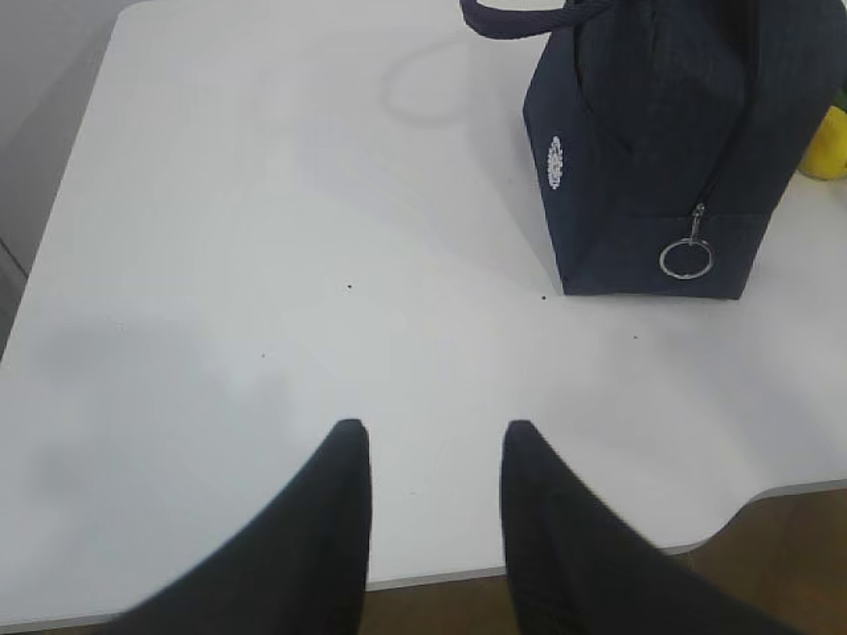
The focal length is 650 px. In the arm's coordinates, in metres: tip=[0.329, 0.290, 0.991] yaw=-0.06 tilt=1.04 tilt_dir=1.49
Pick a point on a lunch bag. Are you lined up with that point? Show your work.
Lunch bag: at (662, 147)
Spot straight below the gripper: below the picture
Error right in the picture: about 0.124 m
Error up in the picture: about 0.225 m
Picture right, in the arm's axes = (cos(yaw), sin(yaw)) = (cos(-0.06), sin(-0.06)) = (0.998, -0.060)
Picture up, in the arm's axes = (-sin(yaw), cos(yaw)) = (0.060, 0.998)
Move = error right * picture right + error up * picture up = 0.124 * (0.998, -0.060) + 0.225 * (0.060, 0.998) = (0.137, 0.217) m
Goal = tip + move = (0.329, 0.290) + (0.137, 0.217) = (0.466, 0.507) m
Length of the move = sqrt(0.137^2 + 0.217^2) = 0.257 m
Lined up (within 0.02 m)? 0.257 >= 0.02, so no
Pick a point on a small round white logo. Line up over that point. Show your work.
Small round white logo: at (556, 162)
Spot straight below the gripper: below the picture
Error right in the picture: about 0.091 m
Error up in the picture: about 0.301 m
Picture right, in the arm's axes = (cos(yaw), sin(yaw)) = (cos(-0.06), sin(-0.06)) = (0.998, -0.060)
Picture up, in the arm's axes = (-sin(yaw), cos(yaw)) = (0.060, 0.998)
Move = error right * picture right + error up * picture up = 0.091 * (0.998, -0.060) + 0.301 * (0.060, 0.998) = (0.109, 0.295) m
Goal = tip + move = (0.329, 0.290) + (0.109, 0.295) = (0.438, 0.585) m
Length of the move = sqrt(0.109^2 + 0.295^2) = 0.314 m
Lined up before the move (within 0.02 m)? 0.314 >= 0.02, so no
